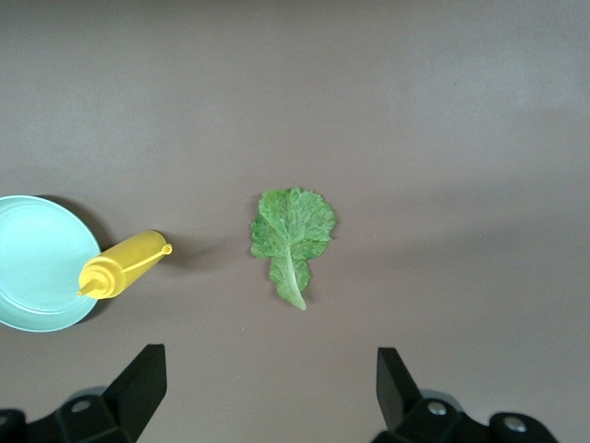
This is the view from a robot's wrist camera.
Find the depth of point x=487, y=130. [cm] Leave out the unit.
Answer: 49.7
Find the depth of point x=297, y=420. [cm] Leave out the unit.
Answer: 58.3
Find the depth of point x=478, y=128. [cm] Leave out the unit.
Answer: 49.6
Find the depth of point x=40, y=27. [cm] Leave out the unit.
Answer: 46.5
Find the depth of point x=206, y=126. [cm] Leave out the unit.
Answer: 49.1
